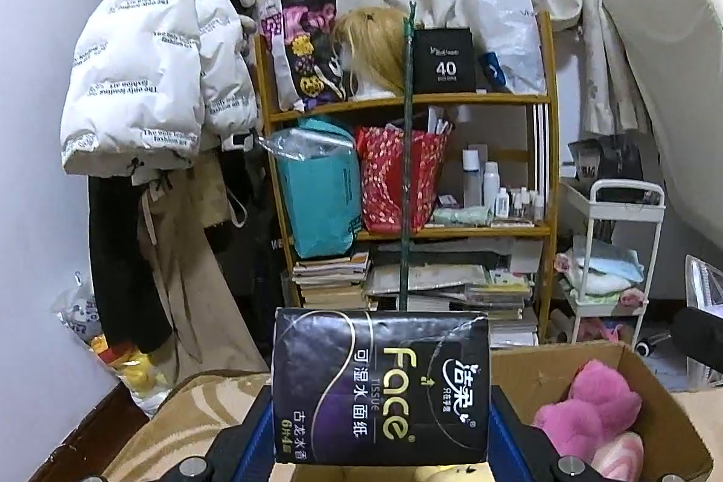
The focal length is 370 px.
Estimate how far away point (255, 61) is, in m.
0.728
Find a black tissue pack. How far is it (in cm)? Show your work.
Position in the image: (380, 388)
Edges: (271, 386), (490, 390)
Size in the image = sqrt((490 - 271)^2 + (390 - 386)^2) = 219 px
True size: about 6.4 cm
Depth = focal length * true size / size in the image = 370 * 6.4 / 219 = 10.8 cm
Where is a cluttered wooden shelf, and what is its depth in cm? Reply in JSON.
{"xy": [422, 228], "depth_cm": 89.7}
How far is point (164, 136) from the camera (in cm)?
53.4
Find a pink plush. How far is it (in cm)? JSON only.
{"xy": [592, 406], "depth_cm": 22.6}
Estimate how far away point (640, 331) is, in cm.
108.3
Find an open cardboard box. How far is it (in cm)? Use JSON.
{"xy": [682, 446], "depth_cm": 16.7}
